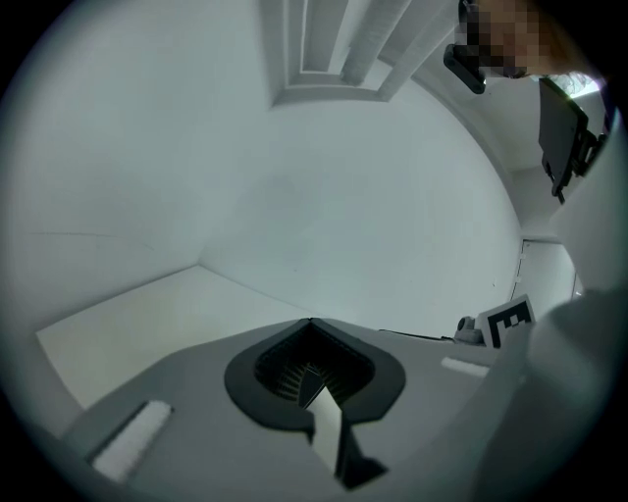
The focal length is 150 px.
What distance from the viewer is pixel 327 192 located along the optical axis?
1.996 ft

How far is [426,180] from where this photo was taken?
664 millimetres

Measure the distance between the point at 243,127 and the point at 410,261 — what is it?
97.9 cm

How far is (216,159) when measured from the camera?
1.360ft

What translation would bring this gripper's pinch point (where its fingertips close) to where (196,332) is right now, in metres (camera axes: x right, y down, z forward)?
(-0.276, 0.137, 0.148)

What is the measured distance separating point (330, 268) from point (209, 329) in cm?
49.0

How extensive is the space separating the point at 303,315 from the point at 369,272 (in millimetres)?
354

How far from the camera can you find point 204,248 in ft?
1.845

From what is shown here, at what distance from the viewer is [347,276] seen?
65.3cm

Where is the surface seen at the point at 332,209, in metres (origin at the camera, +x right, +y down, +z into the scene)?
(0.076, -0.173, 0.617)

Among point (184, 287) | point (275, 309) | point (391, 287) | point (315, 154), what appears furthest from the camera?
point (391, 287)

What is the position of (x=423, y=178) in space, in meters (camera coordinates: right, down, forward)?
(0.600, -0.391, 0.662)

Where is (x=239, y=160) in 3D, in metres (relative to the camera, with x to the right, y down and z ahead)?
(-0.321, -0.387, 0.543)

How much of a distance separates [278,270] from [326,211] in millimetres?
323

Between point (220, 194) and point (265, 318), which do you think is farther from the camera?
point (220, 194)

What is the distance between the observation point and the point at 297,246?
61.4cm

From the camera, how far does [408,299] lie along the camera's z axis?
28.01 inches

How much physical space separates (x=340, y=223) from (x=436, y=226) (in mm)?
579

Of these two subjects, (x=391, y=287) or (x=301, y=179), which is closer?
(x=301, y=179)

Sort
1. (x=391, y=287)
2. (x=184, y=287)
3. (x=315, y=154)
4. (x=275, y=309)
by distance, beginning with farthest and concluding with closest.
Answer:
(x=391, y=287) > (x=315, y=154) > (x=275, y=309) > (x=184, y=287)

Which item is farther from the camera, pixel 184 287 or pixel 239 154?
pixel 239 154

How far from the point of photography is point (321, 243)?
2.051 ft

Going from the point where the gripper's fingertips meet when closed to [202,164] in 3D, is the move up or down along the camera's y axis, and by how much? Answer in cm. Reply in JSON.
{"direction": "up", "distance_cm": 32.6}

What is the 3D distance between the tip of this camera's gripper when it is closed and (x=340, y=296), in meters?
0.584

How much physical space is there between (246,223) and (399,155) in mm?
824

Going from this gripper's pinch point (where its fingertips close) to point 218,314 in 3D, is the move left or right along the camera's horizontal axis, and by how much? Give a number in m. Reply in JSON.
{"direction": "left", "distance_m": 0.278}

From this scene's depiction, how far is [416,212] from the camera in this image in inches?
26.41
